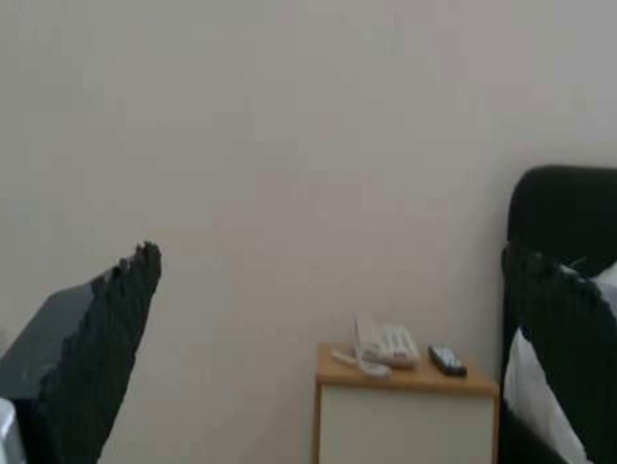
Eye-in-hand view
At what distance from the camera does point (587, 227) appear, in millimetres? Along the camera's viewing axis, point (587, 227) is 1164 mm out.
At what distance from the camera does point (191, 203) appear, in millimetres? Along the camera's viewing axis, point (191, 203) is 1286 mm out.
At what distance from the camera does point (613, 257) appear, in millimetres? Along the camera's viewing axis, point (613, 257) is 1139 mm out.
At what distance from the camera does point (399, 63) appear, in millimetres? Along the camera's viewing axis, point (399, 63) is 1264 mm out.
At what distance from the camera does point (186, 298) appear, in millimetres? Along the camera's viewing axis, point (186, 298) is 1284 mm out.
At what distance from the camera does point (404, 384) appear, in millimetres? Along the camera's viewing axis, point (404, 384) is 902 mm out.
